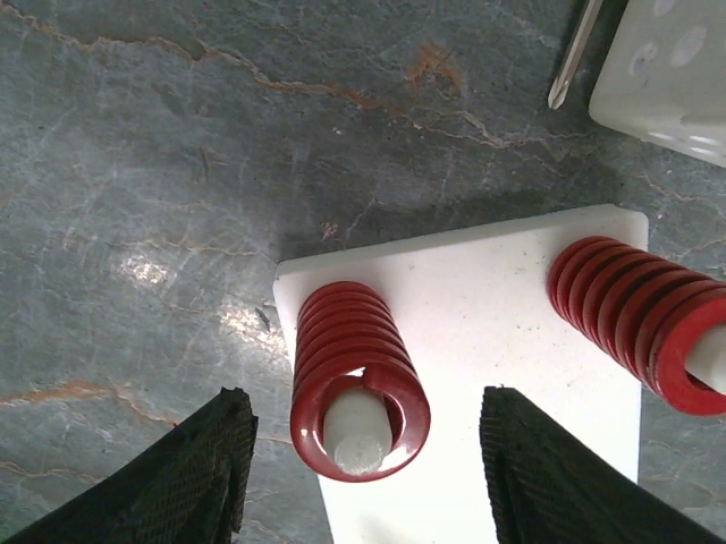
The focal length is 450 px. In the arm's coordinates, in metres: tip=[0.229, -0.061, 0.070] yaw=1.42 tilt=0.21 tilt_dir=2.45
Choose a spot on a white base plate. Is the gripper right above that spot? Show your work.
White base plate: at (478, 322)
Where the gripper would land: (380, 446)
Gap right in the image ~ 0.037 m
Gap up in the image ~ 0.007 m
Image right, in the arm's axes = (cos(yaw), sin(yaw)) = (cos(1.42), sin(1.42)) = (0.150, 0.989)
Image up, in the arm's axes = (-sin(yaw), cos(yaw)) = (-0.989, 0.150)
Move = gap right * image right + gap up * image up = 0.037 * (0.150, 0.989) + 0.007 * (-0.989, 0.150) = (-0.001, 0.038) m
Goal = tip + move = (0.229, -0.061) + (-0.001, 0.038) = (0.228, -0.023) m
Length of the move = sqrt((-0.001)**2 + 0.038**2) = 0.038 m
Lined up (within 0.02 m)? 0.038 >= 0.02, so no
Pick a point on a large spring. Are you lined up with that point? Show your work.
Large spring: at (647, 308)
Where the gripper would land: (380, 446)
Gap right in the image ~ 0.062 m
Gap up in the image ~ 0.025 m
Image right, in the arm's axes = (cos(yaw), sin(yaw)) = (cos(1.42), sin(1.42)) = (0.150, 0.989)
Image up, in the arm's axes = (-sin(yaw), cos(yaw)) = (-0.989, 0.150)
Move = gap right * image right + gap up * image up = 0.062 * (0.150, 0.989) + 0.025 * (-0.989, 0.150) = (-0.015, 0.065) m
Goal = tip + move = (0.229, -0.061) + (-0.015, 0.065) = (0.214, 0.004) m
Length of the move = sqrt((-0.015)**2 + 0.065**2) = 0.067 m
Lined up (within 0.02 m)? 0.067 >= 0.02, so no
